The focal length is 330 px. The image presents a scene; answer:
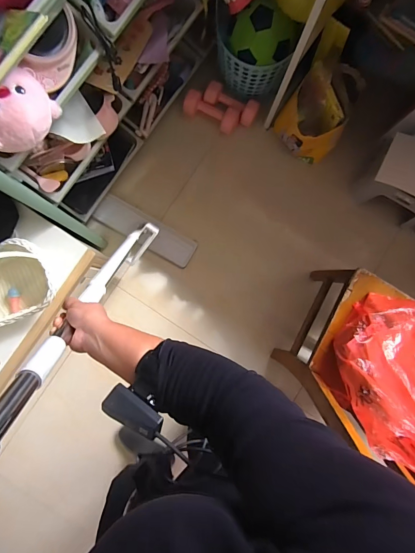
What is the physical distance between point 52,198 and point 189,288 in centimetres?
57.0

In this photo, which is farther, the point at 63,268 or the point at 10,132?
the point at 63,268

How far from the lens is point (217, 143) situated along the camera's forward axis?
129.2 centimetres

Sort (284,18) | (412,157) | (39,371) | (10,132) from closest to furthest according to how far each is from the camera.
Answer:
(39,371)
(10,132)
(284,18)
(412,157)

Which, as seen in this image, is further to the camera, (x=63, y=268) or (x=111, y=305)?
(x=111, y=305)

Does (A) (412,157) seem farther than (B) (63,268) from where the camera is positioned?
Yes

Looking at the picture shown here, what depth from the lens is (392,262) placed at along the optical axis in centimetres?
127.2

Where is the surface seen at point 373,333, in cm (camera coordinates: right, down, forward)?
(40.8, 14.0, 81.0)

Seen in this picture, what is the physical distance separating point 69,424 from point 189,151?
112.5 cm

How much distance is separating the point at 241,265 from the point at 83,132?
0.739m

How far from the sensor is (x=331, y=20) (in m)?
1.005

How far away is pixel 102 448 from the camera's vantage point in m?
1.214

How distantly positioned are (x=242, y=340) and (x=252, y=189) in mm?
610

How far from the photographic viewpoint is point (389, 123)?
116.6 centimetres

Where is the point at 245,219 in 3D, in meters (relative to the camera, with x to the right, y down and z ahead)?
(0.155, -0.234, 1.359)

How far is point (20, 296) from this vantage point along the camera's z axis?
36.83 inches

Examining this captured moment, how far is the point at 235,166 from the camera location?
132.6 cm

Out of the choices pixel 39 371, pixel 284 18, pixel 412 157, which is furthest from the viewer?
pixel 412 157

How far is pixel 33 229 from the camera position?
3.145 feet

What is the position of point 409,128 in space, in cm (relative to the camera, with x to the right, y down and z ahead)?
(70.0, -51.4, 114.2)

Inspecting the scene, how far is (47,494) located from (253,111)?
1.574 metres

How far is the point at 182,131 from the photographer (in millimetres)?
1255

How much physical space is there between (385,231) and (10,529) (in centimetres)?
167.3
